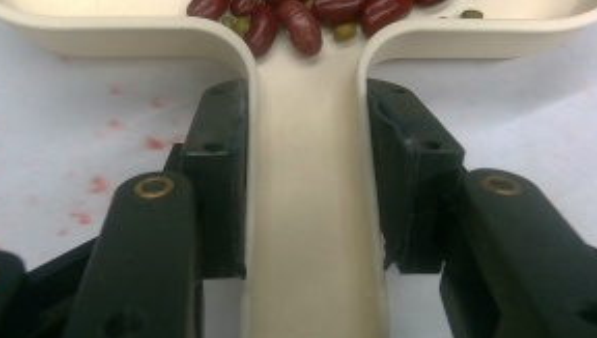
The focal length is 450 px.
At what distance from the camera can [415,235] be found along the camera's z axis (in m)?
0.072

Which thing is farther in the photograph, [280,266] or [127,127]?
[127,127]

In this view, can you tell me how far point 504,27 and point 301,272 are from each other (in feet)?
0.214

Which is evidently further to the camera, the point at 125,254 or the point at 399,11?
the point at 399,11

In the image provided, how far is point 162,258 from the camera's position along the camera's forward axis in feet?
0.163

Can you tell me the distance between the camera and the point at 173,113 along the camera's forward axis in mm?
116

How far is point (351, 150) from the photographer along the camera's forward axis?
0.096 metres

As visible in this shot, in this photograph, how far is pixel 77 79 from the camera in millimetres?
117

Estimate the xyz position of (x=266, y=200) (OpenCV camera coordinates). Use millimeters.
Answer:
(-7, 7, 96)

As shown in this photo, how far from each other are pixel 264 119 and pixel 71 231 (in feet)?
0.184

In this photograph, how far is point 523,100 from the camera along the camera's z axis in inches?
4.81

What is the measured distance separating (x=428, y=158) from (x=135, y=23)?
6.1 centimetres

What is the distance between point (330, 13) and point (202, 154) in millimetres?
56

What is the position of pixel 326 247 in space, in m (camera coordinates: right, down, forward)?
(0.006, 0.016, 0.095)

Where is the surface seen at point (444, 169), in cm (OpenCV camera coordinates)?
(2.1, 0.0, 6.7)

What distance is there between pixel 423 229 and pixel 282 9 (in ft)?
0.198

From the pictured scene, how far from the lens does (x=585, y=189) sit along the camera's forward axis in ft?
0.387

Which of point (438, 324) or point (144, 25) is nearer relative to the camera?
point (144, 25)

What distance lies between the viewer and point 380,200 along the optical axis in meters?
0.082

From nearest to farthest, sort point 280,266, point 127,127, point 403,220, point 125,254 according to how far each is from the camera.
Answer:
1. point 125,254
2. point 403,220
3. point 280,266
4. point 127,127

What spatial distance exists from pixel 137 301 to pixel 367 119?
5.7cm

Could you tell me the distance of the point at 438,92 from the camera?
12.0 centimetres

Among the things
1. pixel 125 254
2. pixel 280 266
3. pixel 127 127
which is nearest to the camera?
pixel 125 254
